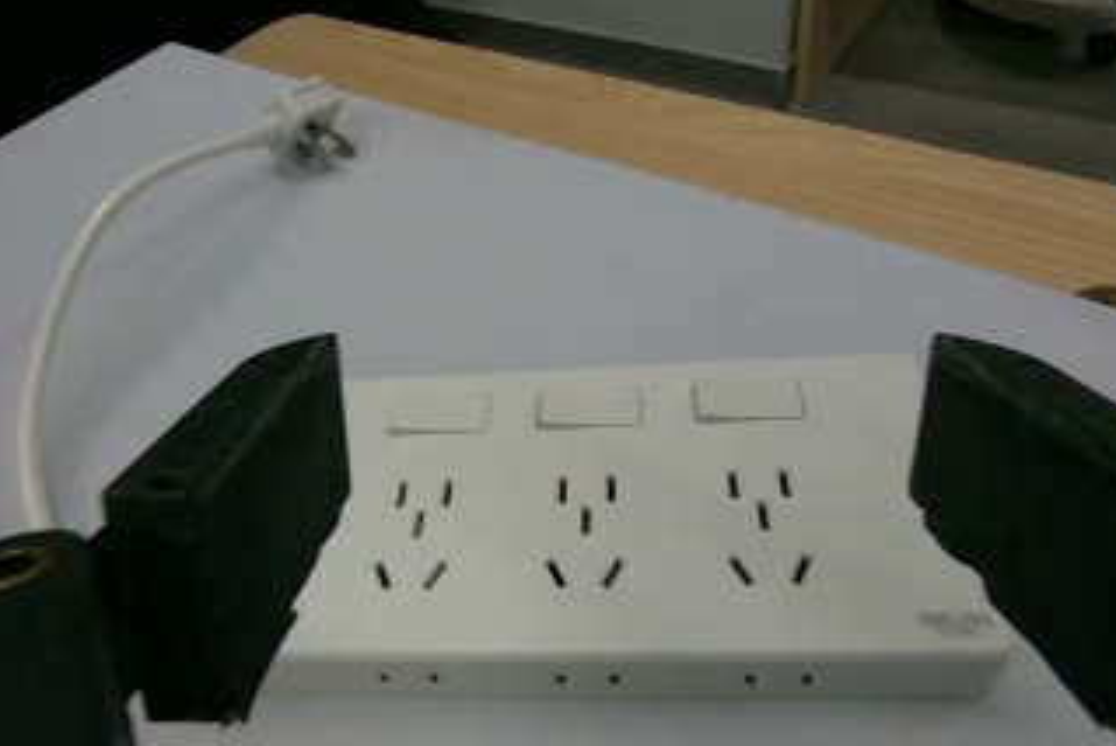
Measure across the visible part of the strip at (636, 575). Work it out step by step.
Real size ≈ 8.6 cm
Opposite edges: (636, 369), (636, 695)
Size in the image = 695 - 369 = 326 px
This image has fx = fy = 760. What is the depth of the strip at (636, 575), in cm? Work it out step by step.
Depth = focal length × real size / size in the image = 760 × 8.6 / 326 = 20.0 cm
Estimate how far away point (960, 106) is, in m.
1.383
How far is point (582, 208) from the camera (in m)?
0.320
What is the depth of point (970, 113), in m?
1.363
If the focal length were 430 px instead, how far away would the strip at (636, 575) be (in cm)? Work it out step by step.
Depth = focal length × real size / size in the image = 430 × 8.6 / 326 = 11.3 cm
